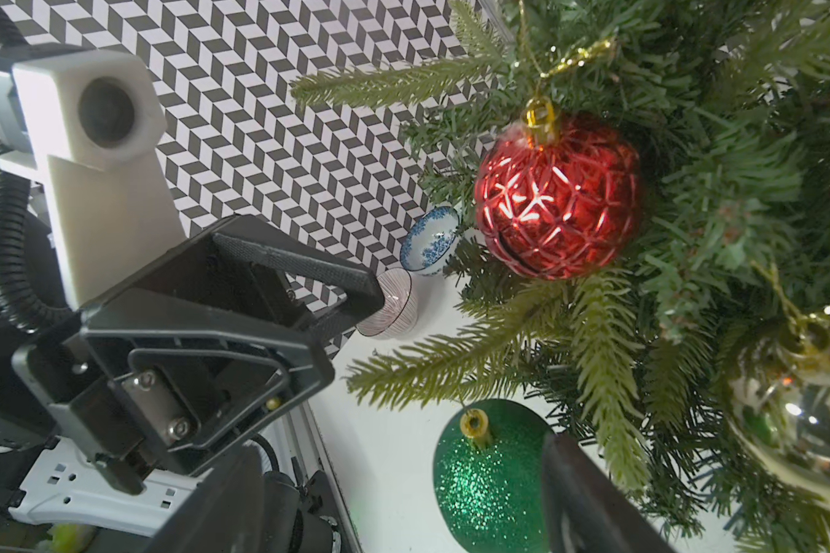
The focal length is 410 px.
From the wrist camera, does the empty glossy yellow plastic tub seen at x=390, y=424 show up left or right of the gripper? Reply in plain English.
I can't see the empty glossy yellow plastic tub here.

